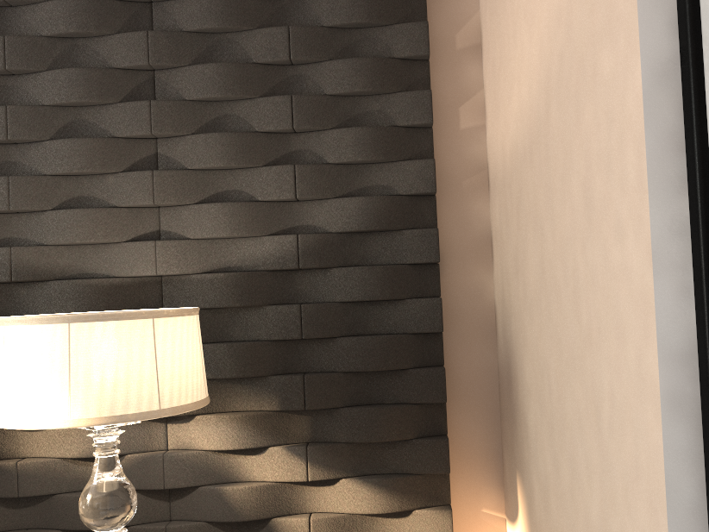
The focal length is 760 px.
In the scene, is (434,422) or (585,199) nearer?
(585,199)

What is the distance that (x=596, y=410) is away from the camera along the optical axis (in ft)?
3.36

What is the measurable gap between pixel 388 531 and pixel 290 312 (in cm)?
68

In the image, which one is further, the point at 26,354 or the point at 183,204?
the point at 183,204

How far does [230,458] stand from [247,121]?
0.96 m

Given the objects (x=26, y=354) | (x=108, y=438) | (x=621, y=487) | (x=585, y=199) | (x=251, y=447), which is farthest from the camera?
(x=251, y=447)

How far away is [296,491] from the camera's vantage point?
7.17 ft

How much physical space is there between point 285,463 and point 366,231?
2.28 feet

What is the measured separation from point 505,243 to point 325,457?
0.80 meters

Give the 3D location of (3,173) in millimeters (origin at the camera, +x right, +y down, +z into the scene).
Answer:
(-995, -264, 2263)

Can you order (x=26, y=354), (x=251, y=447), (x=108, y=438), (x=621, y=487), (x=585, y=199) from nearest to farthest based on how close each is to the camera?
(x=621, y=487) < (x=585, y=199) < (x=26, y=354) < (x=108, y=438) < (x=251, y=447)

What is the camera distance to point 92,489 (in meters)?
1.76

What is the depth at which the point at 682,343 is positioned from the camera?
0.75m

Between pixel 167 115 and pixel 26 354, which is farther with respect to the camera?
pixel 167 115

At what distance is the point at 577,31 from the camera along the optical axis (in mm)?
1030

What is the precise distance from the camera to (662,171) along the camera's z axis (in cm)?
76

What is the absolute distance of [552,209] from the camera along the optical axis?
49.9 inches

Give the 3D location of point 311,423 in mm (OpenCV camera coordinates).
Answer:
(-121, 452, 2193)

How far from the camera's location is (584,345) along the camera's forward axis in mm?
1079

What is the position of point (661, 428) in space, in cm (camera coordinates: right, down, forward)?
(31, 17, 75)

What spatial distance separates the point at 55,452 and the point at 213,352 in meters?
0.52

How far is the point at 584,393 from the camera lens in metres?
1.09

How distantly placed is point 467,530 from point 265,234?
41.2 inches
